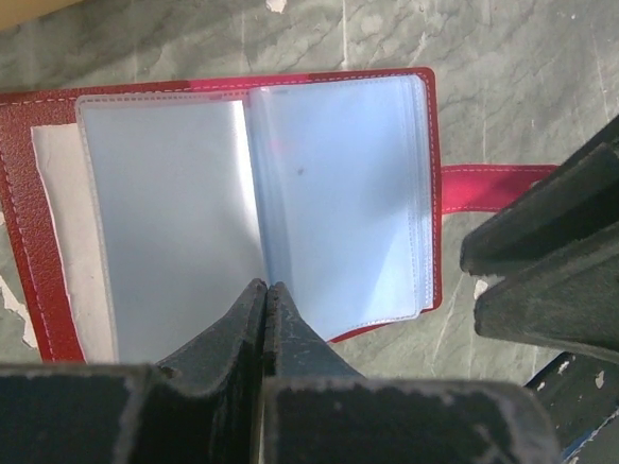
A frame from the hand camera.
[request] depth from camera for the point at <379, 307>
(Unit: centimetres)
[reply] 18.2 centimeters
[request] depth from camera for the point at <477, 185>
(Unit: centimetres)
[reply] 20.4 centimeters
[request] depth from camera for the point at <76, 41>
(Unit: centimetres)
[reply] 13.0 centimeters
